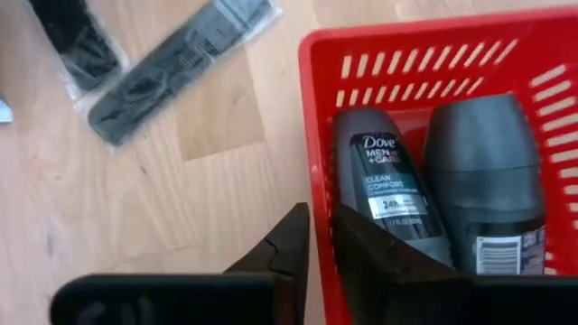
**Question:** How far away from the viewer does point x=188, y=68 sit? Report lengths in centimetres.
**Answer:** 17.4

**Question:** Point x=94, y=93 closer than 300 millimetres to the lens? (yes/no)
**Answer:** yes

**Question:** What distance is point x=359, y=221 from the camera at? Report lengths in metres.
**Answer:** 0.088

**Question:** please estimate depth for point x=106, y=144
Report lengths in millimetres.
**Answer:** 168

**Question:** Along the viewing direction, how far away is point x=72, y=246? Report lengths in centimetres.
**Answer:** 15.9

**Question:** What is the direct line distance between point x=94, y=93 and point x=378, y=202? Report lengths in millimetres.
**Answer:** 171

